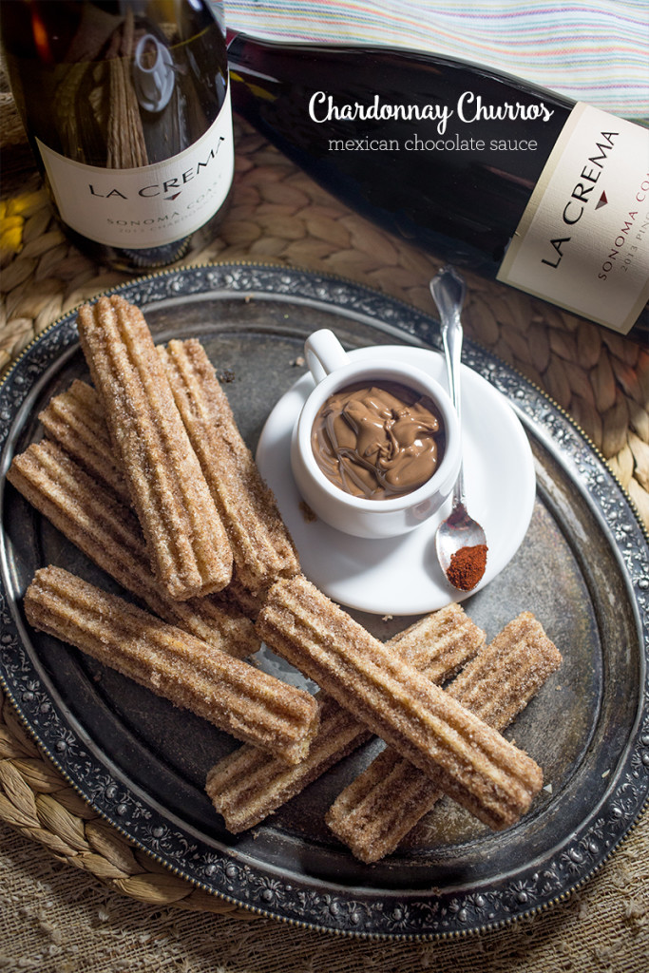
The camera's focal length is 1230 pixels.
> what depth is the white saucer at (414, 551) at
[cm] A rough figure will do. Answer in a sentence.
The estimated depth of the white saucer at (414, 551) from the camera is 52 centimetres.
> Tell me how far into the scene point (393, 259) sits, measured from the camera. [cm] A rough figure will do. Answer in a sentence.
Looking through the camera, point (393, 259) is about 59 centimetres away.
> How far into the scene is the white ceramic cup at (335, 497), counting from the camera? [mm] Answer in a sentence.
The distance between the lens and the white ceramic cup at (335, 497) is 480 millimetres.
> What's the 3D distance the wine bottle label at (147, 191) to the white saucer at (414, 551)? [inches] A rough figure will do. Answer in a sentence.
As the crow flies, the wine bottle label at (147, 191) to the white saucer at (414, 551) is 7 inches.
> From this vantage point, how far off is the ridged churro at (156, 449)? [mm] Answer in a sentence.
The camera is separated from the ridged churro at (156, 449) by 500 millimetres.
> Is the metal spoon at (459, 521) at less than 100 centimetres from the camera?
yes
